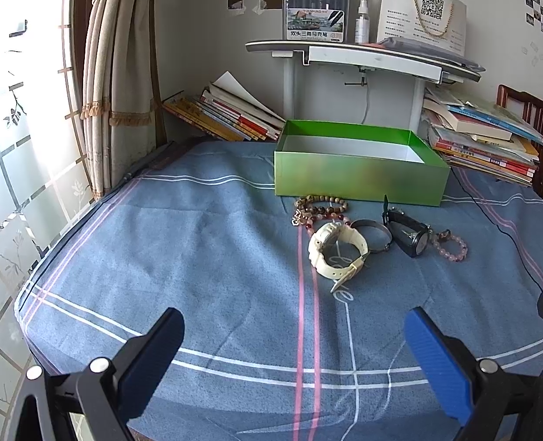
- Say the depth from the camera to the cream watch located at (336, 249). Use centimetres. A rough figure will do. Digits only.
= 31
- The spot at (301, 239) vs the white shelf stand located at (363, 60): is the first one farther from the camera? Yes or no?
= No
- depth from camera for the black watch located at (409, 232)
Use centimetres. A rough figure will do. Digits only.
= 29
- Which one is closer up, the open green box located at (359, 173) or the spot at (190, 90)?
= open green box located at (359, 173)
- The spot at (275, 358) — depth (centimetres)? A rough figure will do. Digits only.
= 20
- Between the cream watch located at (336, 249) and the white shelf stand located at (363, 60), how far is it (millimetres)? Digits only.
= 332
